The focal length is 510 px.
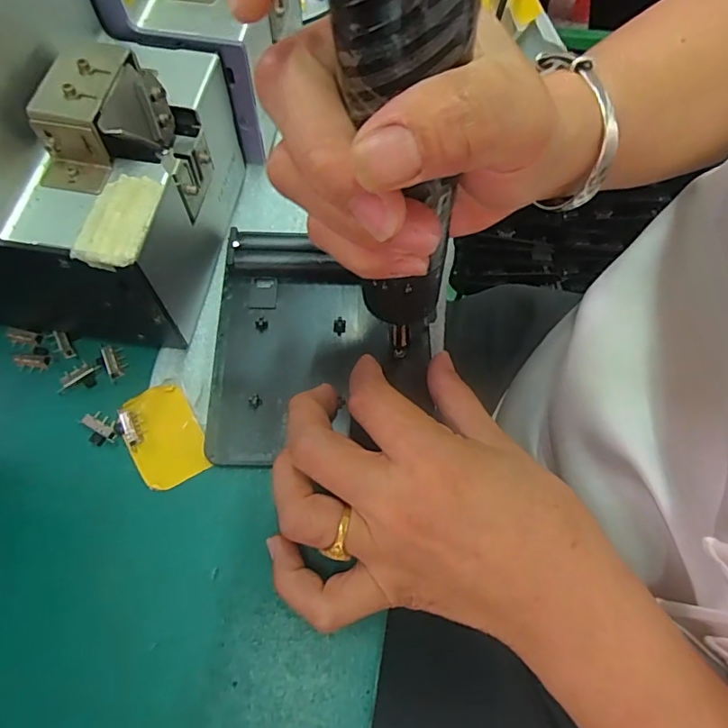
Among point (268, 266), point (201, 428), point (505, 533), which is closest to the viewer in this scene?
point (505, 533)

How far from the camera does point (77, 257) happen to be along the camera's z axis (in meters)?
0.195

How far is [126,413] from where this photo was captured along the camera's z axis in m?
0.250

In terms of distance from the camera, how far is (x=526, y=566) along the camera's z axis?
0.604 ft

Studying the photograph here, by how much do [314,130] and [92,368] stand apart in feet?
0.599

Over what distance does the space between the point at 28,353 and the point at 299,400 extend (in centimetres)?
14.7

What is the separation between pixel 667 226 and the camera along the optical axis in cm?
27.0

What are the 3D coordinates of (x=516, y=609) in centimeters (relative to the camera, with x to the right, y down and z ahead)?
(5.6, 9.0, 18.8)

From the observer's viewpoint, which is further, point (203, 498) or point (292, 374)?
point (292, 374)

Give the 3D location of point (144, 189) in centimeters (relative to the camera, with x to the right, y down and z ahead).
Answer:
(-9.0, -7.1, 20.9)

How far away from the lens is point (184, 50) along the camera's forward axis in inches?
9.68

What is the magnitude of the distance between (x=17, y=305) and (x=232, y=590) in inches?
7.00

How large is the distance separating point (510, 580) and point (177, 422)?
0.165 m

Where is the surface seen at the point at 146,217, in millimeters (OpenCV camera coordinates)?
(-87, -58, 203)

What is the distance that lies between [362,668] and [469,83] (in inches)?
8.45

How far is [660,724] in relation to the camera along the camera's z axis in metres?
0.174

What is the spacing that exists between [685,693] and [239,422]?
0.675 feet

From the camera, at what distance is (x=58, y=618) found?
216 millimetres

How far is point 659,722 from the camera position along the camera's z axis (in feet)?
0.572

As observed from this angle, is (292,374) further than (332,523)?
Yes

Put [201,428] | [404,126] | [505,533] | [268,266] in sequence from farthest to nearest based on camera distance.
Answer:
1. [268,266]
2. [201,428]
3. [505,533]
4. [404,126]

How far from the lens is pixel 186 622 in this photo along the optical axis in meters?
0.216

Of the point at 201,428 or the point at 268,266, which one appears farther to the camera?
the point at 268,266
